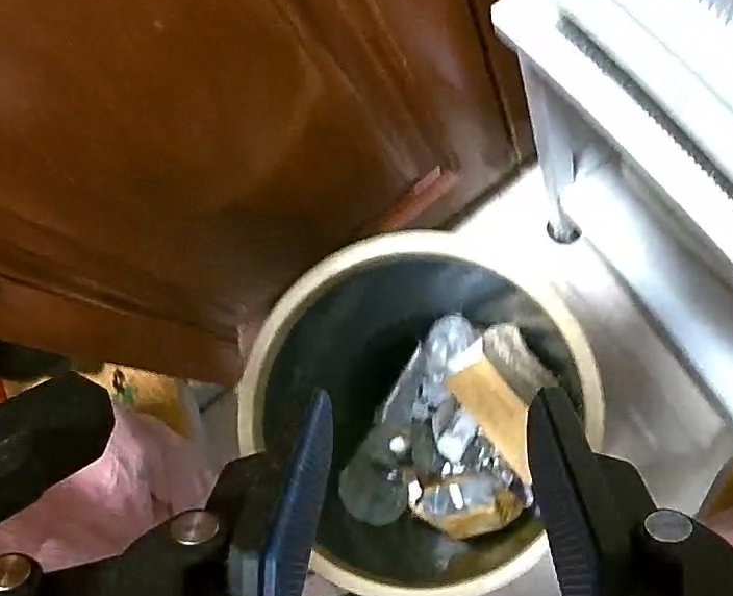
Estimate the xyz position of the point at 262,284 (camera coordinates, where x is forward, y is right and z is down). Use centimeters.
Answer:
(53.2, -8.7, -1.0)

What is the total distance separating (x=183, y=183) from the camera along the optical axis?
36.8 cm

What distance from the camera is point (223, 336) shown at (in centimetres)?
55.9

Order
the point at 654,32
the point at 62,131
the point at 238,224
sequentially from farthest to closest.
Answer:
the point at 238,224 → the point at 62,131 → the point at 654,32

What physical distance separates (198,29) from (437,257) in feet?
0.72

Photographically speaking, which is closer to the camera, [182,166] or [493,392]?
[182,166]

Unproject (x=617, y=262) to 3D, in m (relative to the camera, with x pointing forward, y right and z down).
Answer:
(0.487, 0.201, -0.027)

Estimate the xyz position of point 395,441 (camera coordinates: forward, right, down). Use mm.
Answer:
(567, 25, 129)

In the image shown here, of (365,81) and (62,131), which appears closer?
(62,131)

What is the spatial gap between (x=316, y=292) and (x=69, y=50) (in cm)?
24.5

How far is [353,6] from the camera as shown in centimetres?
31.6

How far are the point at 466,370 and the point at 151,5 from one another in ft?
1.13

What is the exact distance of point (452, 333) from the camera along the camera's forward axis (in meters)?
0.56

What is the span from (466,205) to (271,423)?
34.3 cm

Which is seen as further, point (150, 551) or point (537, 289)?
point (537, 289)

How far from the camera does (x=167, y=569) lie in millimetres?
74

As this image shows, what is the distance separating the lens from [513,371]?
0.51 meters

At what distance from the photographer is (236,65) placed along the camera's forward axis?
1.019 ft

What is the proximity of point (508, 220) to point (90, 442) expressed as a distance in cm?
59.6

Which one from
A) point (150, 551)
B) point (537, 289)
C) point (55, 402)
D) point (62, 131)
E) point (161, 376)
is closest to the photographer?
point (150, 551)

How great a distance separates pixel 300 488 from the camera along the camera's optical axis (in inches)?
3.89

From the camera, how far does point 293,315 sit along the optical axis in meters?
0.44

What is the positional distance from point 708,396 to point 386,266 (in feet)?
1.10
